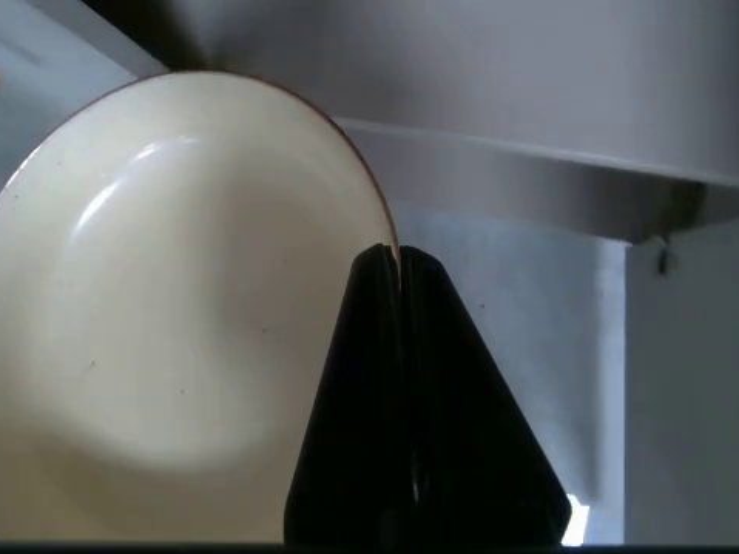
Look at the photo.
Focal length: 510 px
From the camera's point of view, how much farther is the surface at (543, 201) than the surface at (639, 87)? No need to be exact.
The surface at (543, 201) sits 10 inches further back.

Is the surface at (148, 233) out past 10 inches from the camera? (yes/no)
no

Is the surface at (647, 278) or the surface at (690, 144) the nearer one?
The surface at (690, 144) is closer.

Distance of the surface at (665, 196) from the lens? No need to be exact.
I'd say 21 inches.

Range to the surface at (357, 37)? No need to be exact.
The surface at (357, 37) sits about 13 inches away.

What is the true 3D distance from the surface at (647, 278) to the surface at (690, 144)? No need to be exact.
About 11 inches, straight-line.

